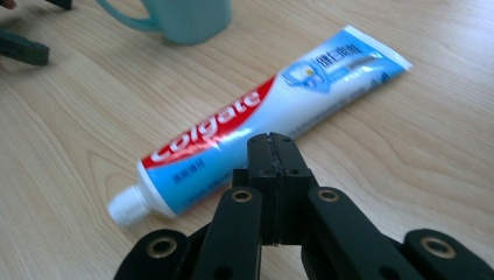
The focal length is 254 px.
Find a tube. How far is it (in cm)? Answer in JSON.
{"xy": [256, 123], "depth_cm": 14.3}
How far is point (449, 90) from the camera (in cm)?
17.2
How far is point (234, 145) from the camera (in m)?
0.14
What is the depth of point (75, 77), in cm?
23.2
